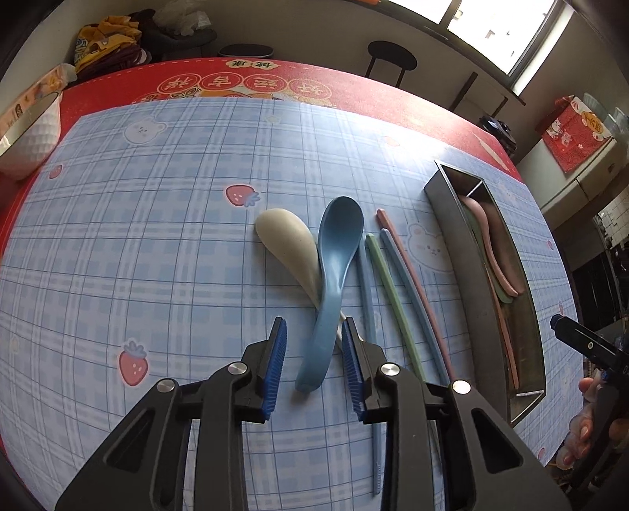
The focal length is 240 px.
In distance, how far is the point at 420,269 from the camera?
205 millimetres

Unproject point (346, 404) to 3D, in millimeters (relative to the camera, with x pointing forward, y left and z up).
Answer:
(142, -23, -96)

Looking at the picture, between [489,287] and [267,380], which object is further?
[489,287]

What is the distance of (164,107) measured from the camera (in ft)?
0.75

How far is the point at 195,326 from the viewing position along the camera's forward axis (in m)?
0.14

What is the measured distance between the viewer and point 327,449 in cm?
12.4

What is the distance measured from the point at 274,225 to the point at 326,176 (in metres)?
0.09

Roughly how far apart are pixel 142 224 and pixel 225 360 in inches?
4.97

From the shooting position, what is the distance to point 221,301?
15.3 centimetres

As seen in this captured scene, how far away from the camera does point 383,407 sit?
63 millimetres

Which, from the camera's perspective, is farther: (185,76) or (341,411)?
(185,76)

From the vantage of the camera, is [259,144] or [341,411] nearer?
[341,411]

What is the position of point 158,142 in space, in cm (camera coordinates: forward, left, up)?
(20.0, 16.8, 13.0)

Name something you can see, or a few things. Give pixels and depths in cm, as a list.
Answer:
- green chopstick (387, 283): 18.5 cm
- pink chopstick (417, 280): 19.2 cm
- blue plaid mat (157, 236): 15.9 cm
- cream plastic spoon (285, 244): 16.6 cm
- blue plastic spoon (331, 283): 15.8 cm

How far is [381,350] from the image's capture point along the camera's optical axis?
9.2cm

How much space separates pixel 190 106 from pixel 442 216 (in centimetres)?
33.5

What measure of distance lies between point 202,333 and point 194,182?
0.13 metres

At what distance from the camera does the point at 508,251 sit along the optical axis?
8.42 inches
